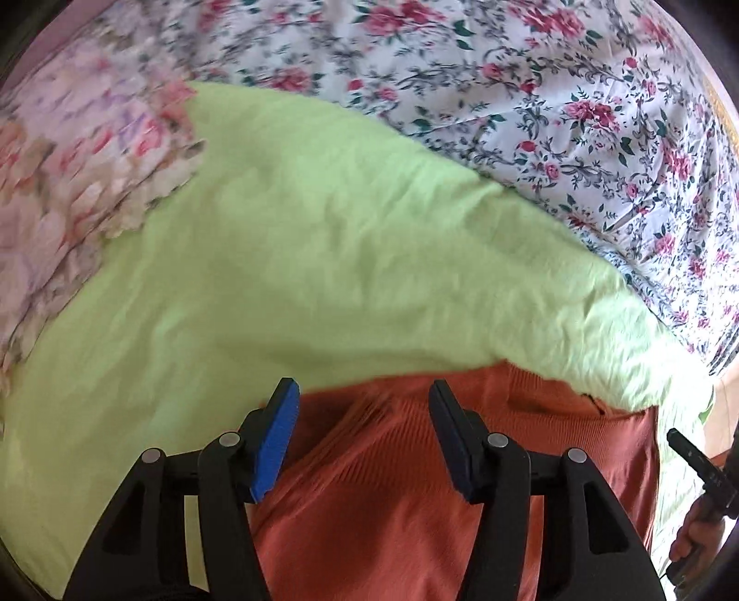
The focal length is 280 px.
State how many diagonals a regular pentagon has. A regular pentagon has five diagonals.
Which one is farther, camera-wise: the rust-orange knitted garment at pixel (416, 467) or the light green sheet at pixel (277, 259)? The light green sheet
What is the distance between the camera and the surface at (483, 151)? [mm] ~211 millimeters
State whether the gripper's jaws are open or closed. Open
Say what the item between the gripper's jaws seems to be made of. It seems to be made of a ribbed knit fabric.
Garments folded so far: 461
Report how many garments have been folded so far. 461 garments
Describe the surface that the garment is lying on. A light green cloth
